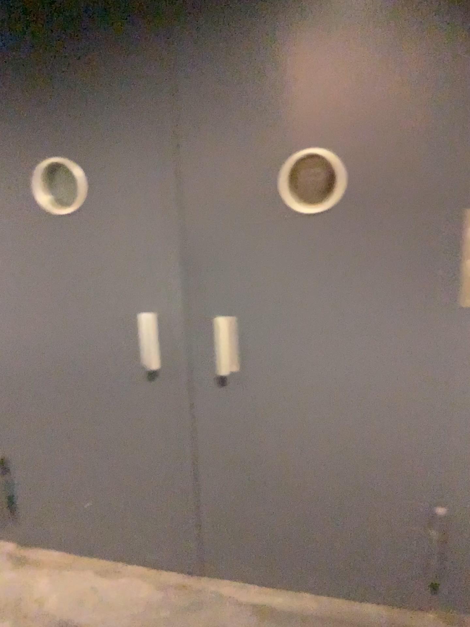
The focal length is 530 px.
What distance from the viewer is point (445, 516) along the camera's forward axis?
5.98 feet

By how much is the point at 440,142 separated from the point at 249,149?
0.57 metres

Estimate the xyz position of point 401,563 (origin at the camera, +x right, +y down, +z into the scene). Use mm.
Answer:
(607, 929, 1914)

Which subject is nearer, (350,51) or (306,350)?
(350,51)

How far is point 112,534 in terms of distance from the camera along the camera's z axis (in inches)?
87.8

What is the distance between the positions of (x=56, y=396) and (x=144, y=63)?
128cm

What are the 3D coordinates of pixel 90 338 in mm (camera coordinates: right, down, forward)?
(-546, 119, 2012)

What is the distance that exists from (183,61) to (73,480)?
1662 millimetres

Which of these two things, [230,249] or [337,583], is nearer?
[230,249]

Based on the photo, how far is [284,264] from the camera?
5.73 feet

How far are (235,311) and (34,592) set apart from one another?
1.38 metres

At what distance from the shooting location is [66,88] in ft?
5.83

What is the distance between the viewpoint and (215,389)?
1.93 metres

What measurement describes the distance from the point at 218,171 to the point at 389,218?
0.56 metres

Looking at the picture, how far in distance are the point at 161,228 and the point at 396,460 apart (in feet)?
3.73

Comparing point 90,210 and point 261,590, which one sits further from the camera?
point 261,590

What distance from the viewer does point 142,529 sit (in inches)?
85.8

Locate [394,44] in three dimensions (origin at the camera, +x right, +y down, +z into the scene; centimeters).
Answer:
(46, -75, 150)

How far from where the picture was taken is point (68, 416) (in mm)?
2117

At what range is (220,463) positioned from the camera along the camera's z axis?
201 cm

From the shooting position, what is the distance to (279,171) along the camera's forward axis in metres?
1.66

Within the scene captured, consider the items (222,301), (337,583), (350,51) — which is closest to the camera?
(350,51)

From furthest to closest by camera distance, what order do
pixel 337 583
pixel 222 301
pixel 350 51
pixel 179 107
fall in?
pixel 337 583
pixel 222 301
pixel 179 107
pixel 350 51
